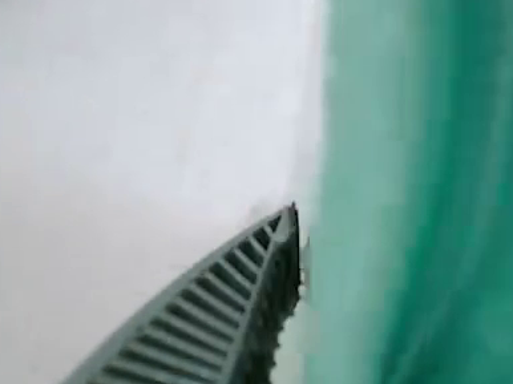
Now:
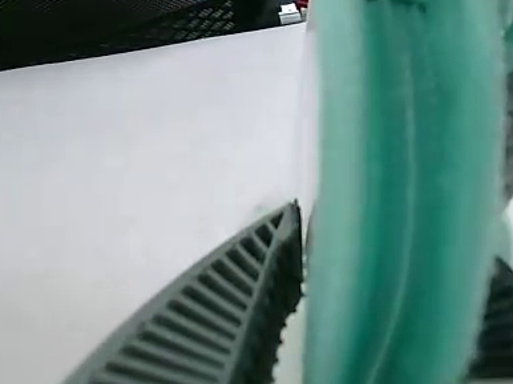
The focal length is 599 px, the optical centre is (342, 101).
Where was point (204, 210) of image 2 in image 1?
[178, 145]
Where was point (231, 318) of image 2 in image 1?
on the gripper
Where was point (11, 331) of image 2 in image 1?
out of view
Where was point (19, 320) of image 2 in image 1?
out of view
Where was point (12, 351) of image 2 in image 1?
out of view
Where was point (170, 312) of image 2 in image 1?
on the gripper
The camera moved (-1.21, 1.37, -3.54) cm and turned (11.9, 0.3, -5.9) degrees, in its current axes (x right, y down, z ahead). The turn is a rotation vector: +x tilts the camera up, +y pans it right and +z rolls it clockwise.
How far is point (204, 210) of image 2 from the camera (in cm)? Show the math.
Same point in image 1: (178, 145)
Lens distortion: small
Corrected for the turn = (178, 145) rotated by (-11.9, -0.3, 5.9) degrees = (158, 256)
Shift in x = 158 − 204 = -46 px
Pixels from centre = 158 − 342 = -184 px
Depth = (focal length × move right − pixels from centre × move ahead) / shift = (599 × (-1.21) − (-184) × (-3.54)) / (-46) = (-724.79 − 651.36) / (-46) = -1376.15 / (-46) = 29.9 cm
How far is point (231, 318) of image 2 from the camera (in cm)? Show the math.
Same point in image 1: it moves with the camera, so can't triangulate
Depth by eye ≈ 9.8 cm
